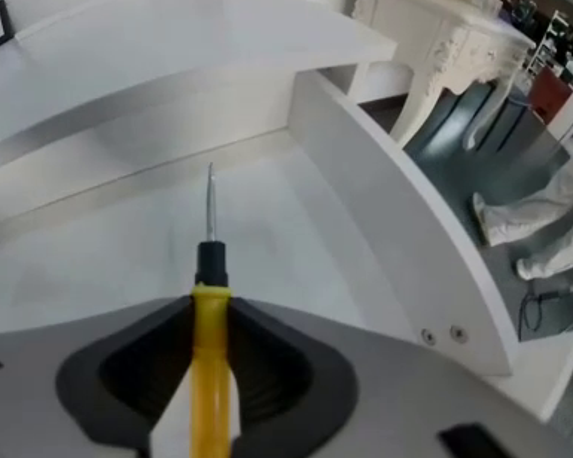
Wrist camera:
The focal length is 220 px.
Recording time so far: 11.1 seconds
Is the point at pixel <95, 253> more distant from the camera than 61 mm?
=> Yes.
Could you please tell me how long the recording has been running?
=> The recording has been running for 11.1 seconds.
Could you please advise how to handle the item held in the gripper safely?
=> Keep the sharp tip pointed away.
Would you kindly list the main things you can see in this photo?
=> I can see a yellow-handled pointed tool in a gripper, white furniture, a dark floor, and the legs of someone in light trousers.
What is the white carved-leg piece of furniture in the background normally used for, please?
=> Holding or displaying things on top.
